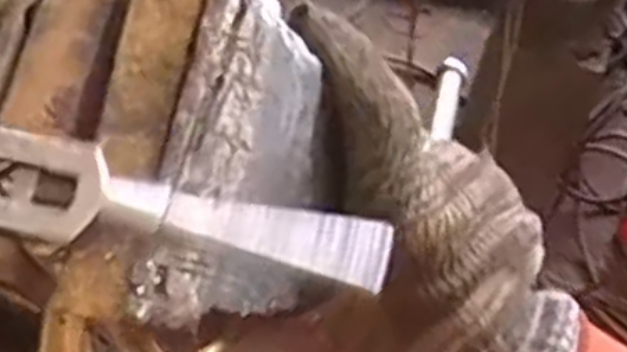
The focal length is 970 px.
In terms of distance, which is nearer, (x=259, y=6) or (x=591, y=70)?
(x=259, y=6)

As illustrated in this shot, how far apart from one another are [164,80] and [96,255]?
6.2 centimetres

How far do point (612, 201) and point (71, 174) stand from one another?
111.4 centimetres

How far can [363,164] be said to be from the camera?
338 millimetres

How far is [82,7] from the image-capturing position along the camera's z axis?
0.34 metres

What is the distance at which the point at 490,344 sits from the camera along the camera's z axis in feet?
1.17

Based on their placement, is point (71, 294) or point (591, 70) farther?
point (591, 70)

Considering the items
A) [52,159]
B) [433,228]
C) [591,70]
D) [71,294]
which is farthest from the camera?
[591,70]

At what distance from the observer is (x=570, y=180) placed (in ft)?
4.28

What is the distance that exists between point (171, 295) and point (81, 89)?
7.8cm

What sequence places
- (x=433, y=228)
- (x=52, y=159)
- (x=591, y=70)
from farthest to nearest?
(x=591, y=70) → (x=433, y=228) → (x=52, y=159)

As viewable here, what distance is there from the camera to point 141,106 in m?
0.32

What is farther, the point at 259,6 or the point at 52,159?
the point at 259,6

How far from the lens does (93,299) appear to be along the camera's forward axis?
0.31 meters

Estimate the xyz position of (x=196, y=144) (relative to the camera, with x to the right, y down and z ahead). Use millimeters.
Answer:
(-38, -10, 316)

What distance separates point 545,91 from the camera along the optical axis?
1.25m

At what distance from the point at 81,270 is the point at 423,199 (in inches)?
4.62

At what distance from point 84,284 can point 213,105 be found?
0.233 ft

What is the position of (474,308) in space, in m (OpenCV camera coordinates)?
(0.058, 0.047, 0.348)

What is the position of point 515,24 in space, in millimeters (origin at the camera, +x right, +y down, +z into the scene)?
(233, -175, 1132)

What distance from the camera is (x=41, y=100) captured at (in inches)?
12.82

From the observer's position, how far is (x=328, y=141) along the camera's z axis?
1.112ft

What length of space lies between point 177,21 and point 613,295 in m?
1.10
